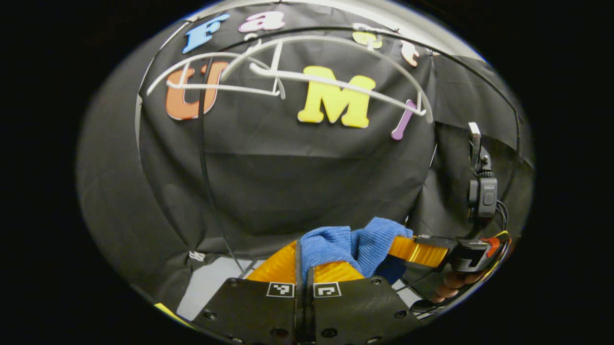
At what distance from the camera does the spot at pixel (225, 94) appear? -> 43.1 centimetres.
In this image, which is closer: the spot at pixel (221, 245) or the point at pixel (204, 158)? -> The point at pixel (204, 158).
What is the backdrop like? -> Black, creased fabric-like sheet
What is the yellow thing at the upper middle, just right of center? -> A yellow letter M
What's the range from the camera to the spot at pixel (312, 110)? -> 55.2 centimetres.
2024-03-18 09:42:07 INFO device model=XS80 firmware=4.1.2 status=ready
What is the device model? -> XS80
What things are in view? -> White hangers, colorful letters, a blue ribbed cloth, a black backdrop, a small black camera-like device and a gripper with orange fingers.
